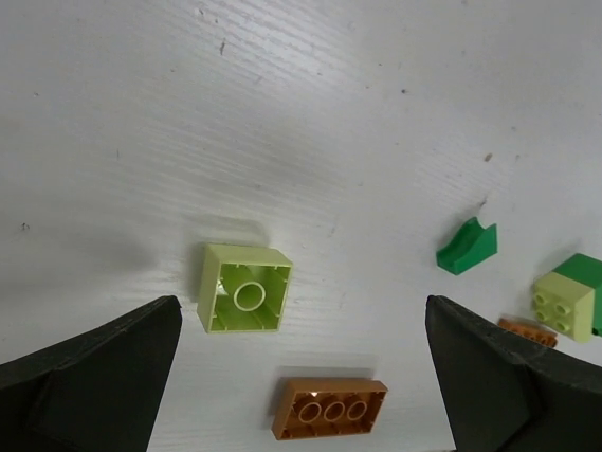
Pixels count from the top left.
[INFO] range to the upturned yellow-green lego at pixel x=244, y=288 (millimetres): 171
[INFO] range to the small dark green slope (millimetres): 231
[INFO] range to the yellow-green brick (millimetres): 274
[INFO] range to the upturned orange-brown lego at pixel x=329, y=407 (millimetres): 225
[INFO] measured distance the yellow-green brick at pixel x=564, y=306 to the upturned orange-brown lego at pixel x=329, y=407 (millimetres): 173
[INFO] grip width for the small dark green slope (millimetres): 21
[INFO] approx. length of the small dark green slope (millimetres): 37
